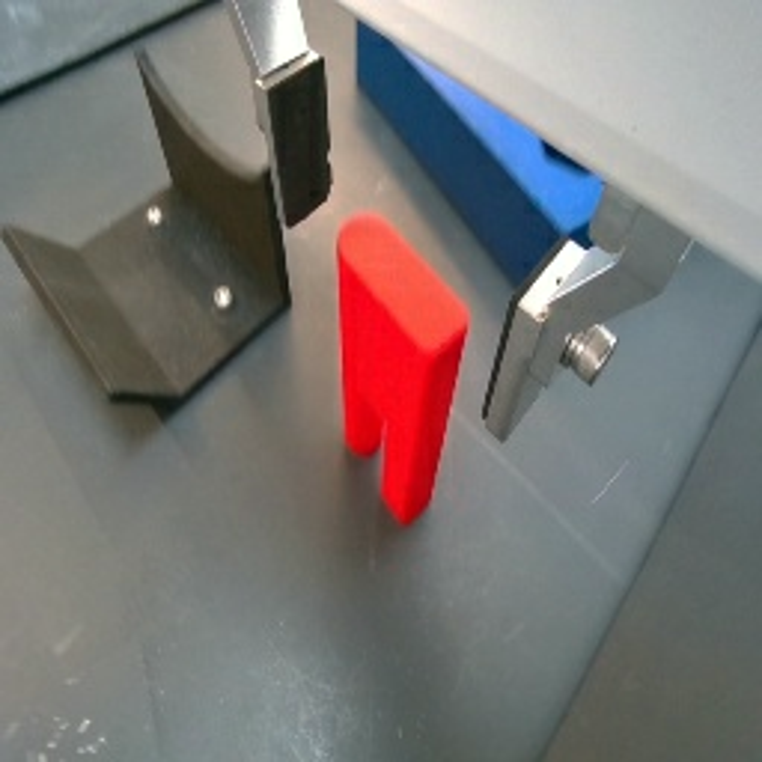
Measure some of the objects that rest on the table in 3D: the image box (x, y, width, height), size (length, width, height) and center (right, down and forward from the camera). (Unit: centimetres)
- red plastic block: [336, 214, 131, 310]; [5.2, 2.2, 10.1]; [0.4, 0.5, 19.4] cm

